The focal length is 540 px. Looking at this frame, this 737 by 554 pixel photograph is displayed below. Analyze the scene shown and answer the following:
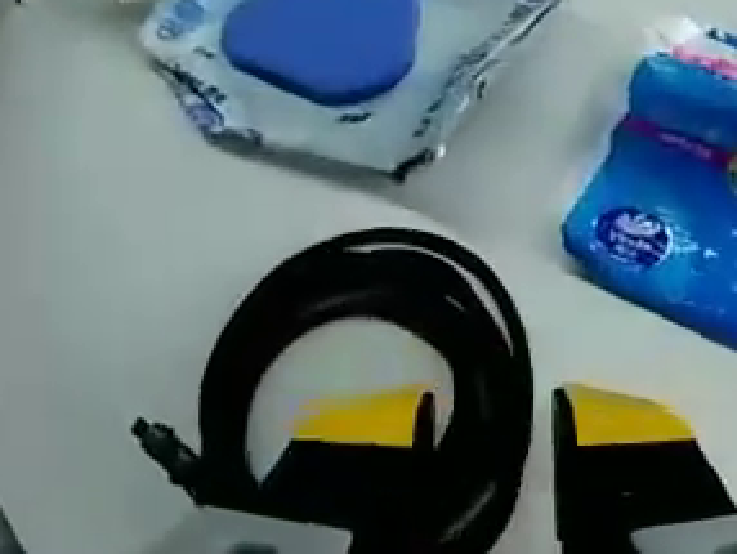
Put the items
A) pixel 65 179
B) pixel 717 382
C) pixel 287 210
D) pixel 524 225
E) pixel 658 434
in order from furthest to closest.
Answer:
pixel 65 179
pixel 287 210
pixel 524 225
pixel 717 382
pixel 658 434

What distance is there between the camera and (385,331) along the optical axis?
0.539 feet

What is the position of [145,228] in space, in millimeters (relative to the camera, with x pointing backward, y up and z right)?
(-221, 16, -96)

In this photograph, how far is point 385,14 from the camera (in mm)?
203

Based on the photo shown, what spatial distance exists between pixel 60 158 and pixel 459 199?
23.4 cm

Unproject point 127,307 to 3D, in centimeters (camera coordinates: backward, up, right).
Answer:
(-20.8, -1.7, -9.8)

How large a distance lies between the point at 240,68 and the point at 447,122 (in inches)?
4.78

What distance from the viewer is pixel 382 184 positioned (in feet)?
0.604

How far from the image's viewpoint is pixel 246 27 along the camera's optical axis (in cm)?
23.5

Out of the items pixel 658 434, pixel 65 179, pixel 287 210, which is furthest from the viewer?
pixel 65 179

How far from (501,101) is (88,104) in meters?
0.243

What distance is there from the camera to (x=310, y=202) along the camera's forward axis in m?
0.193

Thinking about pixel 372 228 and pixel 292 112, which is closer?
pixel 372 228

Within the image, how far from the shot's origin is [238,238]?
0.199 meters

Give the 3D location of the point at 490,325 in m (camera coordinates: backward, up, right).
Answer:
(-0.148, -0.014, 0.033)

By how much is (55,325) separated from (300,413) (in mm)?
135

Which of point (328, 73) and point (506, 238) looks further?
point (328, 73)

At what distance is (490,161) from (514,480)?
0.333 feet

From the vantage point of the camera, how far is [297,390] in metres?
0.168

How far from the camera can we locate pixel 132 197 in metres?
0.232

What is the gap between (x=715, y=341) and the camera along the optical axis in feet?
0.412

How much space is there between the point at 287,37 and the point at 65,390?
182 mm

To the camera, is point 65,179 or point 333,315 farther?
point 65,179
